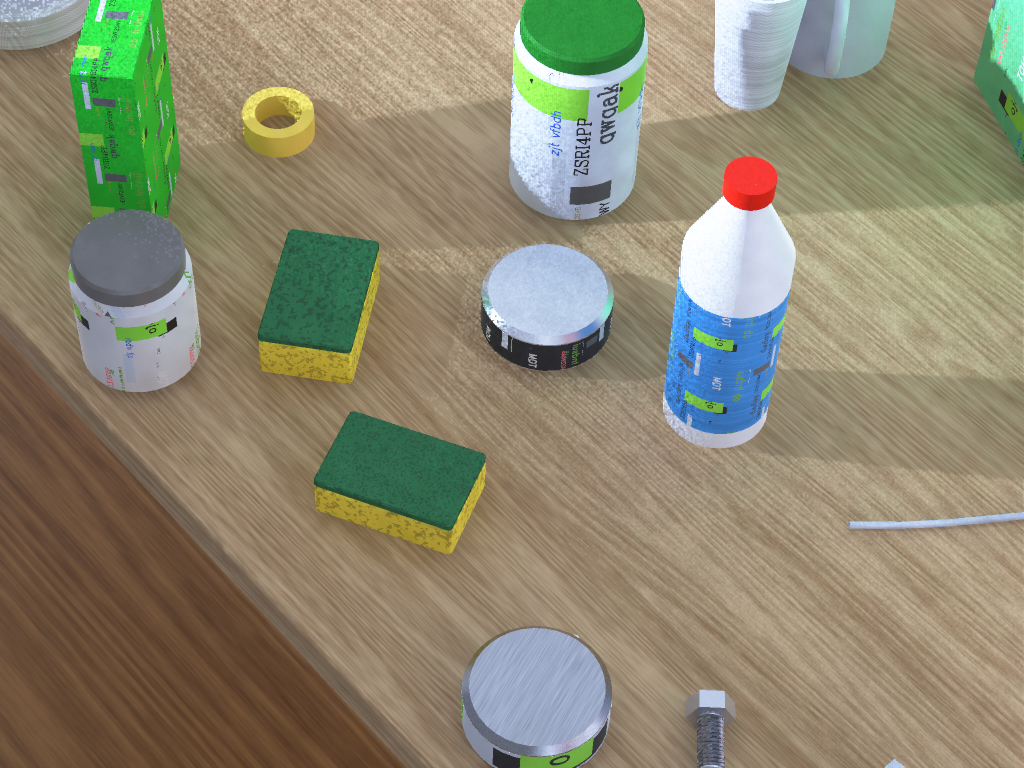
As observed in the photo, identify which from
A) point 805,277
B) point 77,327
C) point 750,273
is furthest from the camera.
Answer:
point 805,277

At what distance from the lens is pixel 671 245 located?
1.581 meters

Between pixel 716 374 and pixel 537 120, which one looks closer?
pixel 716 374

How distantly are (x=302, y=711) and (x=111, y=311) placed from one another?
0.958 meters

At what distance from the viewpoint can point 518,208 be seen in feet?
5.242

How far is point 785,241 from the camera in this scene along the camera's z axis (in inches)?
53.75

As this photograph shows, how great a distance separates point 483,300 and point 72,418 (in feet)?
3.677

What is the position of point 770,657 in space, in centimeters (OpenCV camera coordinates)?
(15.2, 16.1, 138.4)

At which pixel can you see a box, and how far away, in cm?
[126, 107], 145.0 cm

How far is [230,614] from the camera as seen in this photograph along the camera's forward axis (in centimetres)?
237.9

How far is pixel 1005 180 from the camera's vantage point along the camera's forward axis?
1.627 meters

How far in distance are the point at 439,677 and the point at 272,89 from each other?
1.561 feet

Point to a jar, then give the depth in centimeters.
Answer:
[577, 105], 150.0 centimeters

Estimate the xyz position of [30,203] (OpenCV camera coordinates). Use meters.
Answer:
(-0.324, -0.122, 1.588)

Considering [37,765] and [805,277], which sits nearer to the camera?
[805,277]

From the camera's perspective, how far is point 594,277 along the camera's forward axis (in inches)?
59.66

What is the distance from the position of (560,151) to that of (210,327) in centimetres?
25.4

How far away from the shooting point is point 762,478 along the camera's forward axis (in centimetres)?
146.4

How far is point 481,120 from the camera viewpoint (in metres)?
1.648
